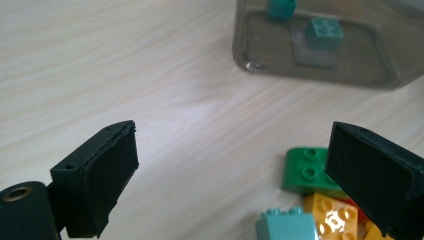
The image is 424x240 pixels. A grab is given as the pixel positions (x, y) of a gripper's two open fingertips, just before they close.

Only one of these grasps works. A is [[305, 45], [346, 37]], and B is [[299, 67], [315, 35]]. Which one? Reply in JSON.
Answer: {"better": "A", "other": "finger_hits_object"}

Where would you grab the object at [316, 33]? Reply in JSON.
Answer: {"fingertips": [[301, 32], [344, 44]]}

